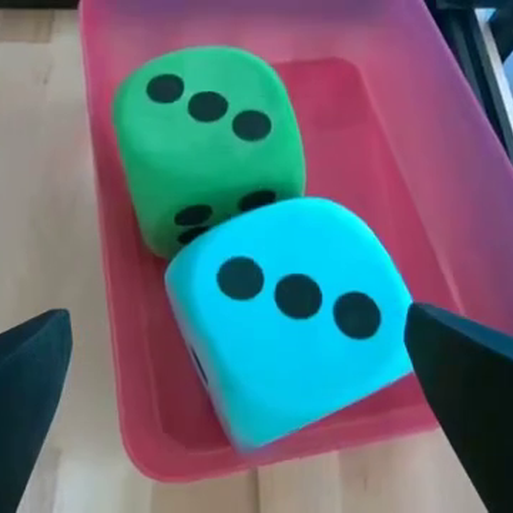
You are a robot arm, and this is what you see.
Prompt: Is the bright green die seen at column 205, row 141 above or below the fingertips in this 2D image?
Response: Above.

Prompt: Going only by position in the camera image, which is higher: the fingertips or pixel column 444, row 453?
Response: The fingertips.

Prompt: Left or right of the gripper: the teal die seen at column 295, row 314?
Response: Right.

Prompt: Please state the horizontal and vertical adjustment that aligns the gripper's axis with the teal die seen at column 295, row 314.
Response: Right by 2.1 centimeters; down by 2.2 centimeters.

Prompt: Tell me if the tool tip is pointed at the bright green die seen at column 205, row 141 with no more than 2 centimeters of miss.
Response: Nope.

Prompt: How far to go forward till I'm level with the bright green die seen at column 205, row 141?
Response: Approximately 10.3 centimeters.

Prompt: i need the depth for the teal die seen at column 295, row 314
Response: Approximately 16.4 centimeters.

